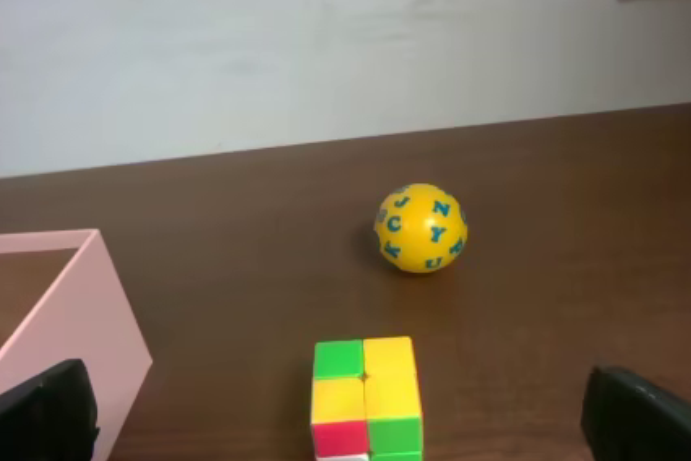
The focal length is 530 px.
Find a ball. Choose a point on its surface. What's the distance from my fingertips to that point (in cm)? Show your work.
Where the fingertips would meet: pixel (344, 389), depth: about 9.5 cm
Ball: pixel (420, 219), depth: about 35.6 cm
Ahead = object depth - fingertip depth = 35.6 - 9.5 = 26.1 cm
Right of the fingertips: about 5.1 cm
Down from the fingertips: about -1.9 cm
Total distance = sqrt(ahead^2 + right^2 + down^2) = sqrt(26.1^2 + 5.1^2 + (-1.9)^2) = 26.7 cm
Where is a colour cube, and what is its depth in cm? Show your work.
Position in the image: (367, 408)
Edges: (311, 415), (421, 409)
Span in pixels = sqrt((421 - 311)^2 + (415 - 409)^2) = 110 px
Actual span: about 4.9 cm
Depth = focal length * actual span / span in pixels = 530 * 4.9 / 110 = 23.6 cm
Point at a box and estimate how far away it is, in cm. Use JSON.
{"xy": [2, 305], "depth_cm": 30.4}
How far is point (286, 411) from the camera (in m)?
0.297
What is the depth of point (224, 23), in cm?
55.8
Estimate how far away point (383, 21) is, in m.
0.566
